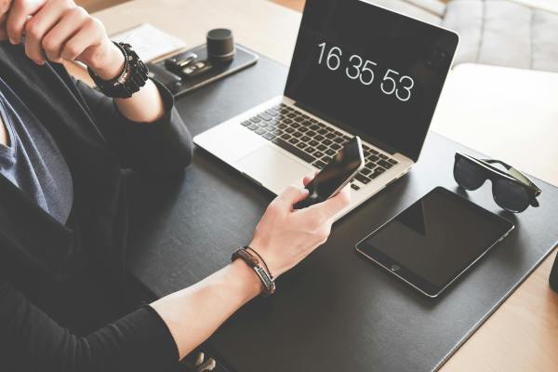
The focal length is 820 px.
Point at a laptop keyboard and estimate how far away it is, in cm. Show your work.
Position in the image: (313, 140)
Endpoints: (254, 116), (388, 168)
Size in the image = √((388 - 254)² + (168 - 116)²) = 144 px
Physical size ≈ 23.5 cm
Distance from the camera = focal length × physical size / size in the image = 820 × 23.5 / 144 = 133.8 cm
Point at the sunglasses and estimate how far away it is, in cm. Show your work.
Position in the image: (501, 180)
Endpoints: (454, 163), (538, 201)
Size in the image = √((538 - 454)² + (201 - 163)²) = 92 px
Physical size ≈ 13.4 cm
Distance from the camera = focal length × physical size / size in the image = 820 × 13.4 / 92 = 119.4 cm
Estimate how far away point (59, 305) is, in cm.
118.7
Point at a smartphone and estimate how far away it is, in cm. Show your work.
Position in the image: (335, 174)
Endpoints: (301, 208), (362, 145)
Size in the image = √((362 - 301)² + (208 - 145)²) = 88 px
Physical size ≈ 11.9 cm
Distance from the camera = focal length × physical size / size in the image = 820 × 11.9 / 88 = 110.9 cm
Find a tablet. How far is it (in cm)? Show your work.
Position in the image: (434, 241)
Endpoints: (365, 256), (511, 222)
Size in the image = √((511 - 365)² + (256 - 222)²) = 150 px
Physical size ≈ 21.1 cm
Distance from the camera = focal length × physical size / size in the image = 820 × 21.1 / 150 = 115.3 cm
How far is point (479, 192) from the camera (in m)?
1.246
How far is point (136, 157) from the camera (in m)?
1.280
